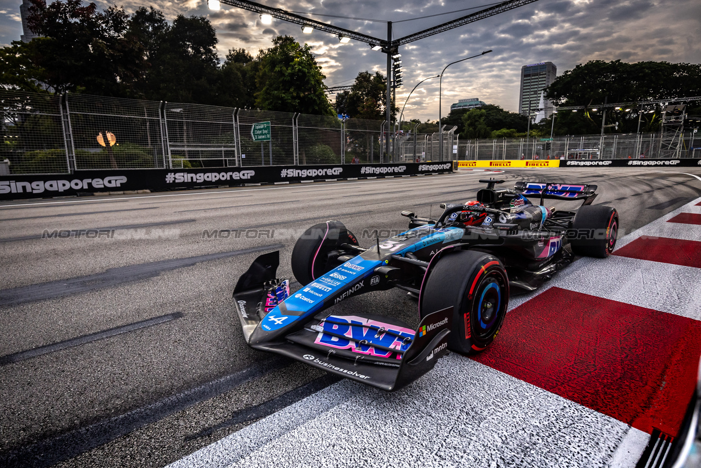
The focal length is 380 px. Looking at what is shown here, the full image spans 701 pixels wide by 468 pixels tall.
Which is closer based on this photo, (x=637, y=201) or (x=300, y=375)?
(x=300, y=375)

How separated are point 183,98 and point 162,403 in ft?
138

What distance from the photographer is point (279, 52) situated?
90.1ft

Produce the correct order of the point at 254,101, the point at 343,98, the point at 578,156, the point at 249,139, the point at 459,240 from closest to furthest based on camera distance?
the point at 459,240 → the point at 249,139 → the point at 578,156 → the point at 254,101 → the point at 343,98

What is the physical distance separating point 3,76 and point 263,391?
42.9 m

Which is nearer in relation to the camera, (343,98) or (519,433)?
(519,433)

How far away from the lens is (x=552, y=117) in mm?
64250

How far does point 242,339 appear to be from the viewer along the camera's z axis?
261 centimetres

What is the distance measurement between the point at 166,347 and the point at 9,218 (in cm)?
782

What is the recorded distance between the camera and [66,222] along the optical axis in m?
7.23

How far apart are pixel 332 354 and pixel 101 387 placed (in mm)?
1285

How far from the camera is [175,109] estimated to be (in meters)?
14.0

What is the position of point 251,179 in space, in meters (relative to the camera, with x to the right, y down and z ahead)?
(-4.09, -2.24, 15.55)

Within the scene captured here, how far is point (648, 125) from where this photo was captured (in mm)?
54312

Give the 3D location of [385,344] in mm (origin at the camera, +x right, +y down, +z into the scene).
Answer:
(190, 600, 2043)

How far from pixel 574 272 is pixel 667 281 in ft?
2.62

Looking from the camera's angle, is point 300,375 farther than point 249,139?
No

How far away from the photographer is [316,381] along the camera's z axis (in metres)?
2.11

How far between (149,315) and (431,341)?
230 cm

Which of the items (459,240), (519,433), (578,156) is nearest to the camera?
(519,433)

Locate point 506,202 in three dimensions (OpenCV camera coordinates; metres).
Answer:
(1.91, -0.38, 4.59)

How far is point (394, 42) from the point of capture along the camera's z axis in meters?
24.3

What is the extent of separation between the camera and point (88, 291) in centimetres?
358
